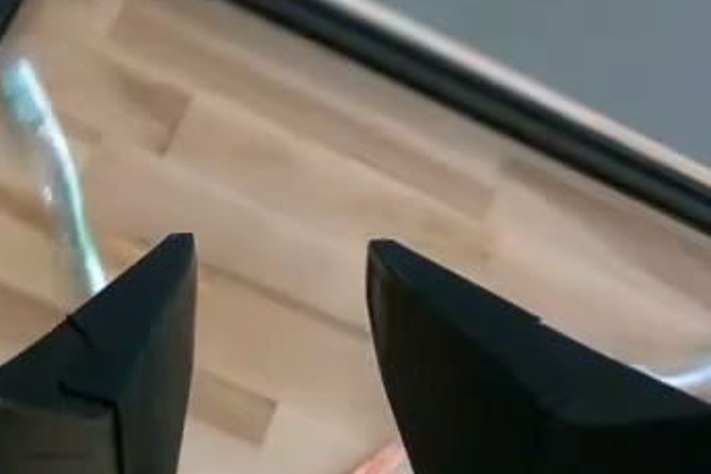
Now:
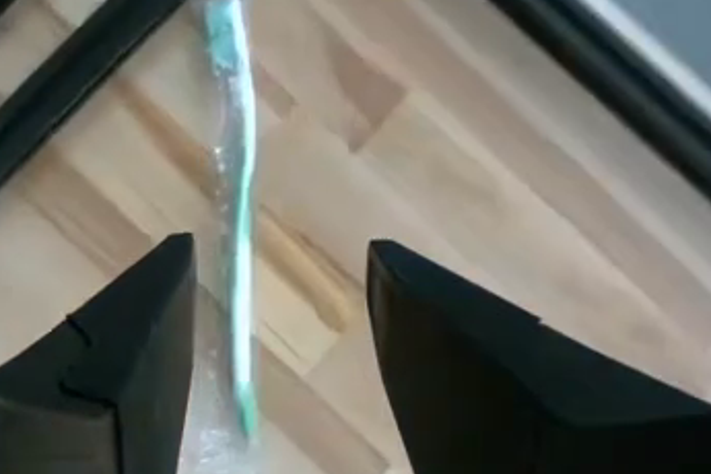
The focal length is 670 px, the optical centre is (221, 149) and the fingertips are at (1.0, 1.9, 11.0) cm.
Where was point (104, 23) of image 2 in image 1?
out of view
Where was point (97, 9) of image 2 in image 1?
out of view
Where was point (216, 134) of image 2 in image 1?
[41, 179]
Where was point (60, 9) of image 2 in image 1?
out of view
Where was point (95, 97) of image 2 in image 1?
out of view
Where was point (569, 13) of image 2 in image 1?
[299, 0]
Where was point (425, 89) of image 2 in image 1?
[204, 89]
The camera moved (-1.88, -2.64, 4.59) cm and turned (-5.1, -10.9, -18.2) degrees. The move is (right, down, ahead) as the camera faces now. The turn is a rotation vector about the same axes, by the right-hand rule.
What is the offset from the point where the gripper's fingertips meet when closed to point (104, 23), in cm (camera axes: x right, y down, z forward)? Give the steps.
Same point in image 1: out of view, so can't triangulate
Depth ~ 28.1 cm
Right of the camera = (x - centre x) * depth / focal length = (104 - 221) * 28.1 / 670 = -4.9 cm
Down from the camera = (y - centre y) * depth / focal length = (23 - 149) * 28.1 / 670 = -5.3 cm
From the fingertips = (right, down, depth) - fingertips = (-4.9, -5.3, 28.1) - (1.0, 1.9, 11.0) = (-5.9, -7.2, 17.1) cm
Would the fingertips close on that exact spot? no
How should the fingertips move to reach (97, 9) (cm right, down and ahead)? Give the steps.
Same point in image 1: out of view, so can't triangulate
Depth ~ 28.0 cm
Right of the camera = (x - centre x) * depth / focal length = (97 - 221) * 28.0 / 670 = -5.2 cm
Down from the camera = (y - centre y) * depth / focal length = (9 - 149) * 28.0 / 670 = -5.9 cm
From the fingertips = (right, down, depth) - fingertips = (-5.2, -5.9, 28.0) - (1.0, 1.9, 11.0) = (-6.2, -7.8, 17.0) cm
Would the fingertips close on that exact spot? no
